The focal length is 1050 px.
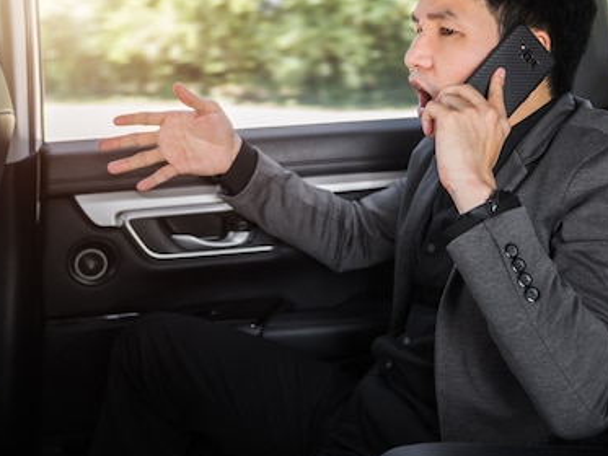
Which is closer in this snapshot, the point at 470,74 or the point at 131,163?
the point at 470,74

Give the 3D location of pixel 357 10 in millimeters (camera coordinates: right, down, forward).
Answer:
(136, -551, 2653)

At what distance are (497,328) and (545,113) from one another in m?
0.51

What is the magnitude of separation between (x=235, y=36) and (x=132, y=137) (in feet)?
1.92

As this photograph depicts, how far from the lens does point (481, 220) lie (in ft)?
4.59

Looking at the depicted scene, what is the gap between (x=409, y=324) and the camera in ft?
6.35

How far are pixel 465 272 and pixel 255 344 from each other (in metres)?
0.77

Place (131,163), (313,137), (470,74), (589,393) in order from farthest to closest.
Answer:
(313,137), (131,163), (470,74), (589,393)

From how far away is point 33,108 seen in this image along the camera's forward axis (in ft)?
7.86

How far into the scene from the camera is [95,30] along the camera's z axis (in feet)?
8.21

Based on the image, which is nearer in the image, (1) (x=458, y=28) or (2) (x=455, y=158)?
(2) (x=455, y=158)

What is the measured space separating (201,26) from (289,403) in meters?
1.05

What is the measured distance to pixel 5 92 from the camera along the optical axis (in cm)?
181

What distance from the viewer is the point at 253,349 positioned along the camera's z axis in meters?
2.07

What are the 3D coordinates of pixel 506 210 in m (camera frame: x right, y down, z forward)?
(0.27, -0.02, 1.40)

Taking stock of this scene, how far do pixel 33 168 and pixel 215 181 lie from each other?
44 centimetres

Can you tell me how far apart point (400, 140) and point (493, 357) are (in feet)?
3.48

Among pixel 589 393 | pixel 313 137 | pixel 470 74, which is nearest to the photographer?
pixel 589 393

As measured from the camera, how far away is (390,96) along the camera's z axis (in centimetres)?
268

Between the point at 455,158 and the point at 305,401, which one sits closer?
the point at 455,158

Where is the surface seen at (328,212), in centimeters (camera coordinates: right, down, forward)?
(5, -3, 222)

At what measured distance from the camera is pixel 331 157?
2570 millimetres

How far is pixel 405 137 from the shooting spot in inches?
103
